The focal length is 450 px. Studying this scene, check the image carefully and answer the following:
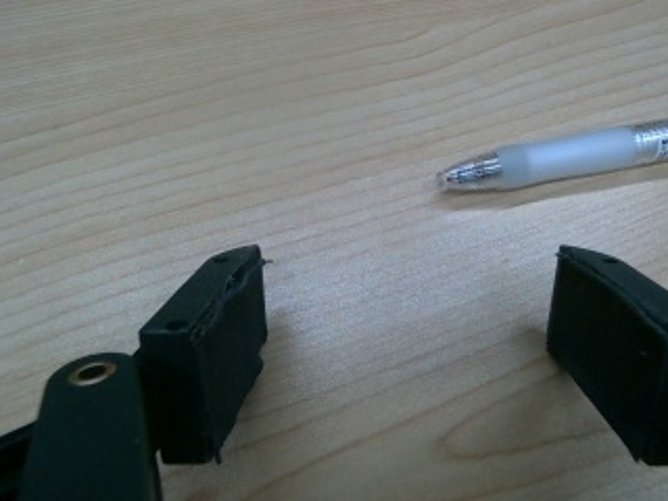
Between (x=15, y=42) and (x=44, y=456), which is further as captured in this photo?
(x=15, y=42)

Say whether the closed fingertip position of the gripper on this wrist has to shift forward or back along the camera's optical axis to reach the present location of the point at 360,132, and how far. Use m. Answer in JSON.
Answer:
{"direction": "forward", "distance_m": 0.027}

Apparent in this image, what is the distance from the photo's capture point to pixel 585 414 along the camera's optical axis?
0.096 m

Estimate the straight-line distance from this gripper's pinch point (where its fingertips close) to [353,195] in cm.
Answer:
3.0

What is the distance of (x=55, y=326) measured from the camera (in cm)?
11.5

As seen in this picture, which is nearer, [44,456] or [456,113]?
[44,456]

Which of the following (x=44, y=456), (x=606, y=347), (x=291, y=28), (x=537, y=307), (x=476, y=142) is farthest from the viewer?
(x=291, y=28)

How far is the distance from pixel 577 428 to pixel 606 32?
141 millimetres

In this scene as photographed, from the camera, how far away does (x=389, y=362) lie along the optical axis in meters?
0.105

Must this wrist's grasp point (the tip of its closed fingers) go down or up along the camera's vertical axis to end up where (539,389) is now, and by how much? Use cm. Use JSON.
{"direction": "down", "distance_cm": 2.4}

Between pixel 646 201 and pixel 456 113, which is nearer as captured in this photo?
pixel 646 201

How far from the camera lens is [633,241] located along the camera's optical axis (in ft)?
0.379

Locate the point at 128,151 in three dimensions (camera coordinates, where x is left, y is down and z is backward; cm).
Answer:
(6.2, -3.0, -14.2)

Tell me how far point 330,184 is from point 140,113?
0.226 ft

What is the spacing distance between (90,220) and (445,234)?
98 millimetres

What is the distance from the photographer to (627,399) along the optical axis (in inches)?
2.67

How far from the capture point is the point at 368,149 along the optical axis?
13.7cm

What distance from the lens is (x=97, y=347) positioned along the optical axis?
0.112 metres

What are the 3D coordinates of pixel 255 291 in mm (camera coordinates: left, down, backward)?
(15, 8, -88)

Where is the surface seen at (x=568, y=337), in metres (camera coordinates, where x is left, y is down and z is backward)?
(-0.044, 0.016, -0.083)

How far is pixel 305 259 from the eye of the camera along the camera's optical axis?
0.120m

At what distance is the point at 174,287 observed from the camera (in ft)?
0.388

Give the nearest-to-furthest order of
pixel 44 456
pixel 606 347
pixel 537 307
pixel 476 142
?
1. pixel 44 456
2. pixel 606 347
3. pixel 537 307
4. pixel 476 142

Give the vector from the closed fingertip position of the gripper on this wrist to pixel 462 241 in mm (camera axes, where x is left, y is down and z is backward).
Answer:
(-17, -10, -6)

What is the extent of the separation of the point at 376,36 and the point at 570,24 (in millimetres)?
72

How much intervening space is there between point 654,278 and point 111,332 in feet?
0.447

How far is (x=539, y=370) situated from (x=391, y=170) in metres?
0.067
